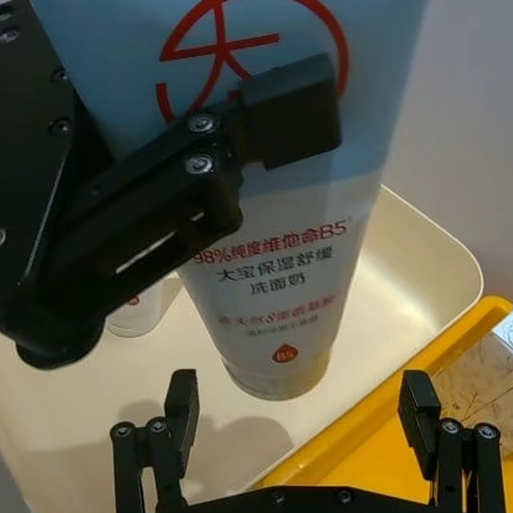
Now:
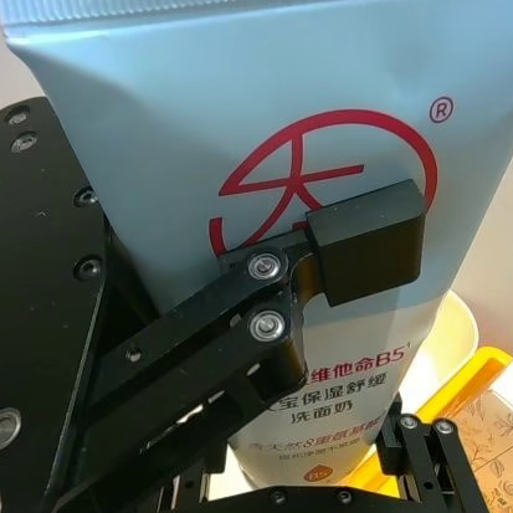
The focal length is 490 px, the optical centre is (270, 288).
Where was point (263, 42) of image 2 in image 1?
out of view
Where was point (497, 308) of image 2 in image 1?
[504, 258]
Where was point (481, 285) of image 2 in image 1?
[488, 234]
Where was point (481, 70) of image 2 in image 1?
out of view
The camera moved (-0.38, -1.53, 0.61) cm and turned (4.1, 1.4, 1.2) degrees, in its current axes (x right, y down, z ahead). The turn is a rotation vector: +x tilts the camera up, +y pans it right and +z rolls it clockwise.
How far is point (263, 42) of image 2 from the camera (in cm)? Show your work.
Same point in image 1: out of view, so can't triangulate
Depth ≈ 6.0 cm
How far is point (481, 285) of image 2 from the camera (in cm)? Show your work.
Same point in image 1: (488, 234)
Lens distortion: small
Without the rotation = (488, 234) rotated by (-4.1, -1.4, -1.2) degrees = (472, 265)
Shift in y = 265 − 285 = -20 px
Pixels from centre = 265 − 288 = -23 px
Depth = (focal length × move down − pixels from centre × move ahead) ÷ shift = (490 × (-1.53) − (-23) × 0.61) ÷ (-20) = (-749.7 − (-14.03)) ÷ (-20) = -735.67 ÷ (-20) = 36.8 cm
